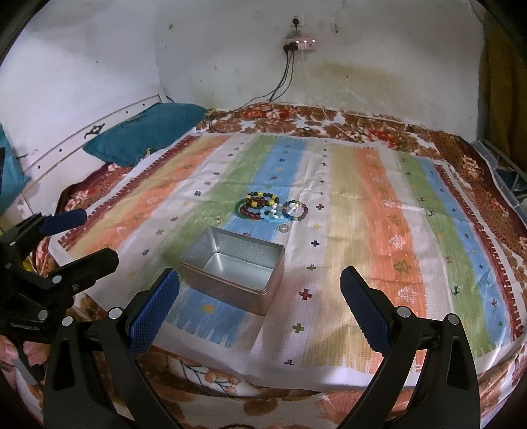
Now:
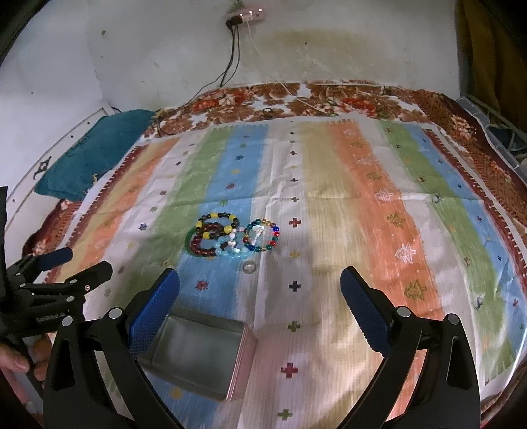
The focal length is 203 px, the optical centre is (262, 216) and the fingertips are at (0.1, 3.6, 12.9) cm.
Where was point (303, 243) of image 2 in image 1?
[324, 220]
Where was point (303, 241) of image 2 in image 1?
[324, 219]
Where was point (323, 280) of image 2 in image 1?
[335, 243]
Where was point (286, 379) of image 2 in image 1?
[302, 301]
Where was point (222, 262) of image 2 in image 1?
[263, 223]
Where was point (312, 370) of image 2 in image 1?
[322, 298]
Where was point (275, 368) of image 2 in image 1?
[295, 292]
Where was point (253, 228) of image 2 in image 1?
[290, 205]
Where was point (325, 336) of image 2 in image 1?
[334, 276]
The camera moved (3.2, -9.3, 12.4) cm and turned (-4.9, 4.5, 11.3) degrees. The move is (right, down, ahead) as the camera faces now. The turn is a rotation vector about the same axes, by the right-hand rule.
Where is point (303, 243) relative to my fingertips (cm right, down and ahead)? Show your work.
In image 1: (324, 220)
Lens distortion: small
Corrected for the turn = (324, 220) rotated by (4.9, -4.5, -11.3) degrees = (305, 192)
Disparity in y = 192 - 243 = -51 px
Pixels from centre = 192 - 216 = -24 px
Depth = (focal length * move down - pixels from centre * move ahead) / disparity = (203 * (-9.3) - (-24) * 12.4) / (-51) = (-1887.9 - (-297.6)) / (-51) = -1590.3 / (-51) = 31.2 cm
Right of the camera = (x - centre x) * depth / focal length = (303 - 262) * 31.2 / 203 = 6.3 cm
Down from the camera = (y - centre y) * depth / focal length = (243 - 216) * 31.2 / 203 = 4.1 cm
Offset = (right, down, depth) - fingertips = (6.3, 4.1, 31.2) - (0.1, 3.6, 12.9) = (6.2, 0.5, 18.3) cm
Between the fingers? no
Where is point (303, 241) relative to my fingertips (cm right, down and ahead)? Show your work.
In image 1: (324, 219)
Lens distortion: small
Corrected for the turn = (324, 219) rotated by (4.9, -4.5, -11.3) degrees = (305, 191)
Disparity in y = 191 - 241 = -50 px
Pixels from centre = 191 - 216 = -25 px
Depth = (focal length * move down - pixels from centre * move ahead) / disparity = (203 * (-9.3) - (-25) * 12.4) / (-50) = (-1887.9 - (-310)) / (-50) = -1577.9 / (-50) = 31.6 cm
Right of the camera ≈ 6.5 cm
Down from the camera ≈ 4.0 cm
Offset = (right, down, depth) - fingertips = (6.5, 4.0, 31.6) - (0.1, 3.6, 12.9) = (6.4, 0.4, 18.7) cm
Between the fingers? no
